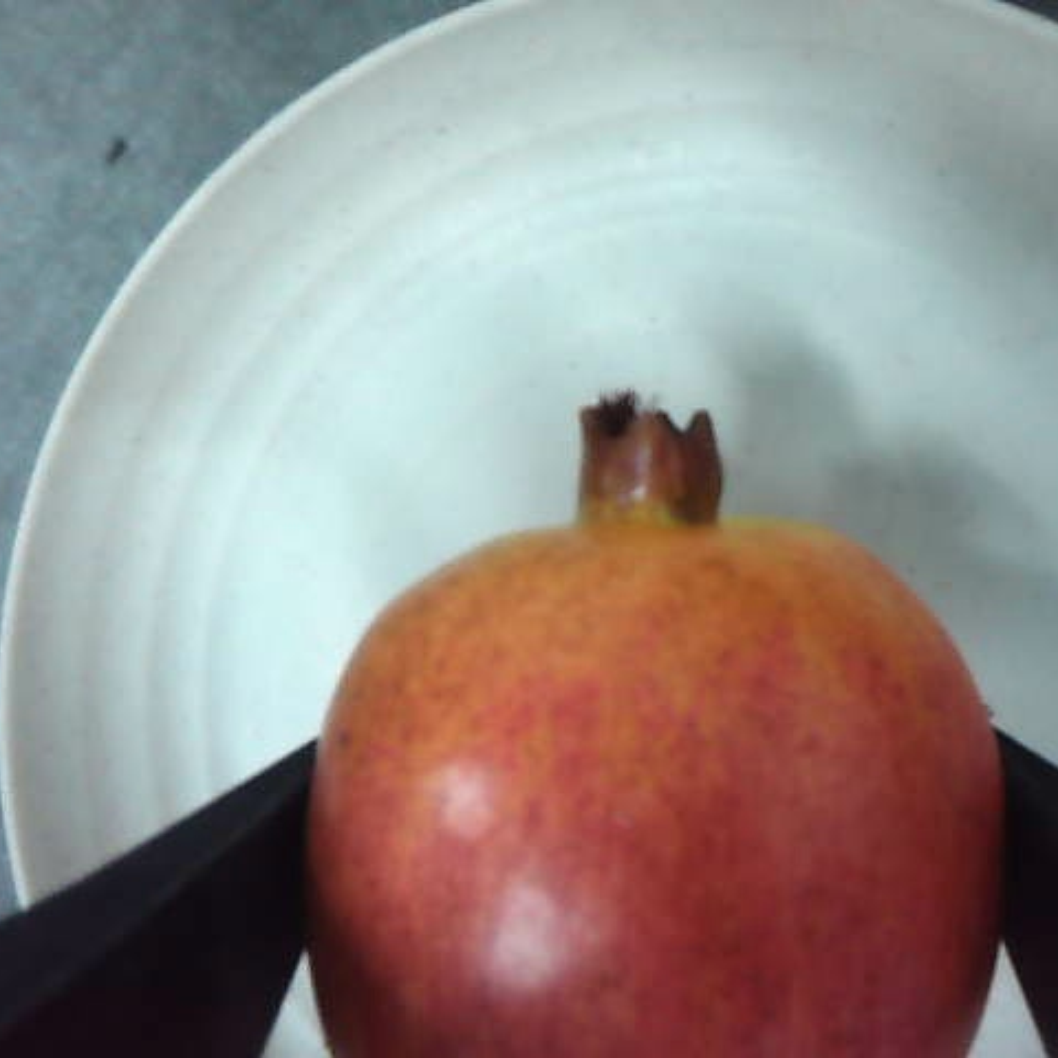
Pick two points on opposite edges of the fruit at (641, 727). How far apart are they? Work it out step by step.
Real span: about 6.6 cm
Endpoints: (325, 727), (988, 727)
Apparent span = 988 - 325 = 663 px
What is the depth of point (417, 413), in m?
0.162
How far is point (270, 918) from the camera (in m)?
0.101
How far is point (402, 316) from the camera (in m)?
0.162
